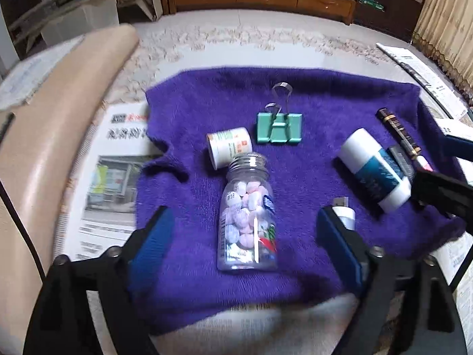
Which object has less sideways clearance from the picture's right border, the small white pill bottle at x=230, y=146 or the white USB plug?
the white USB plug
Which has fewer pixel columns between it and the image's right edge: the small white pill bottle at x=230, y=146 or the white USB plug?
the white USB plug
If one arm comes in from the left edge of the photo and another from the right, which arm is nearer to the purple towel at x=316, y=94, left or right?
right
